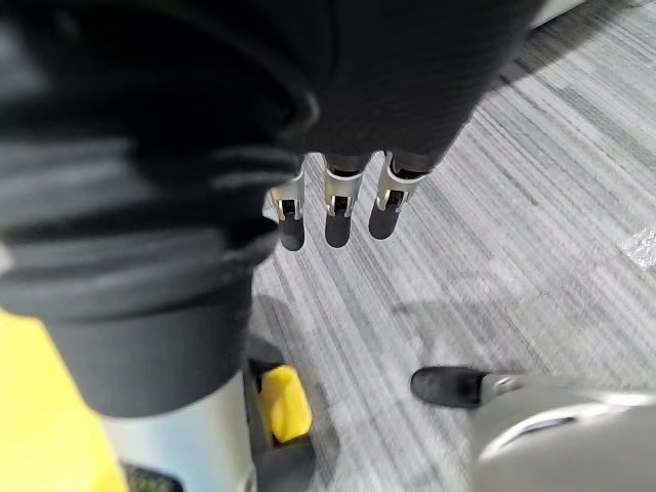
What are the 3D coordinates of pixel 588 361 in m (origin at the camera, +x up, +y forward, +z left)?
(-0.160, 0.480, -0.421)

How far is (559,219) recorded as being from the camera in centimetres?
55.8

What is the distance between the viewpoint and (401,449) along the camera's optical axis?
510 mm

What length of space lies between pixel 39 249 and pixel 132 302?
0.014 meters

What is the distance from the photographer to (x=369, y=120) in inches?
2.54

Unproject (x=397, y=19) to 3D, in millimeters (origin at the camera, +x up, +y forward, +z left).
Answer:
(34, 44, -11)

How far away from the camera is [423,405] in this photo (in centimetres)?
52.1

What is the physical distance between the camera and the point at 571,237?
54.4cm

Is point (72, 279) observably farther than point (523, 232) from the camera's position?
No

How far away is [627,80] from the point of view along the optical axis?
597 millimetres

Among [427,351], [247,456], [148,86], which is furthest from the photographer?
[427,351]

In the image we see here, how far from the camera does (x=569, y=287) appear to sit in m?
0.521

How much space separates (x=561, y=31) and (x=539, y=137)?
0.286 metres

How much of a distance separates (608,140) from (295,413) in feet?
2.496

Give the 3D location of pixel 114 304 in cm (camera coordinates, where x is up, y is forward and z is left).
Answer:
(-0.7, 4.7, 3.1)

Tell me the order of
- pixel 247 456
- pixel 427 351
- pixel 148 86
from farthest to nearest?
pixel 427 351 > pixel 247 456 > pixel 148 86

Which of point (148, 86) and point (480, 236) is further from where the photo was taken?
point (480, 236)

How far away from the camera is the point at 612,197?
546 millimetres

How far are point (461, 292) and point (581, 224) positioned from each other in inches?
9.46

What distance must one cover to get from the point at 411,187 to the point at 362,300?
48.7 cm

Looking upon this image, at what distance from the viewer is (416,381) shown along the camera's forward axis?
52.9cm

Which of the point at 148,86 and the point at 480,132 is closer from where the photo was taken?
the point at 148,86

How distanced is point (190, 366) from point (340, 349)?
559 millimetres
